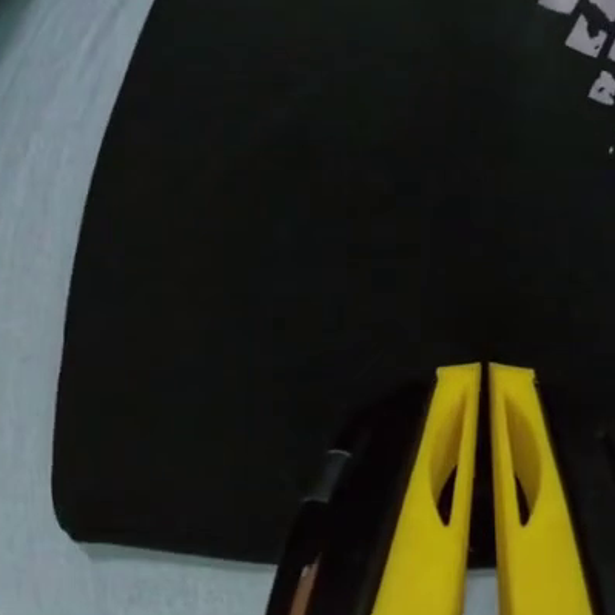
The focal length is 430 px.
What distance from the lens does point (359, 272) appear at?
16.9 cm

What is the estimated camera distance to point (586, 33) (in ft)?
0.530

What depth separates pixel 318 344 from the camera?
0.555 ft

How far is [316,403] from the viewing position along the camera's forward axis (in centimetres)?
16.7

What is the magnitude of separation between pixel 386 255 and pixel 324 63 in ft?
0.304

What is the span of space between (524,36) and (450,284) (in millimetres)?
127

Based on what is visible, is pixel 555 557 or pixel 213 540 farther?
pixel 213 540

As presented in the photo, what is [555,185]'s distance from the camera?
157 millimetres

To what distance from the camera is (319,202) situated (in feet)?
0.574

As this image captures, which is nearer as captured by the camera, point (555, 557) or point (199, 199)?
point (555, 557)

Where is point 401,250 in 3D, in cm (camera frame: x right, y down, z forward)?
(3.5, -2.2, 16.6)

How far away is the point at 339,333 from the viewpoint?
0.550ft

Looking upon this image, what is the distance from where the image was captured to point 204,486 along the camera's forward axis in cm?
17.4

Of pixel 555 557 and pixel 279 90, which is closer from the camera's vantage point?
pixel 555 557

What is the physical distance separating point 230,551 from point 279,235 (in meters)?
0.131

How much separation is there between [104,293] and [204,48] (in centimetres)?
11.9

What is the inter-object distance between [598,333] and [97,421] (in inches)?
8.59

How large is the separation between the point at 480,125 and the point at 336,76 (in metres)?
0.065

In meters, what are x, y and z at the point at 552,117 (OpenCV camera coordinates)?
(0.098, -0.087, 0.160)

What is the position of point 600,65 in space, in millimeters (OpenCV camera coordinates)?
(124, -123, 159)

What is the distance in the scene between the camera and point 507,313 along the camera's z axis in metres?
0.155
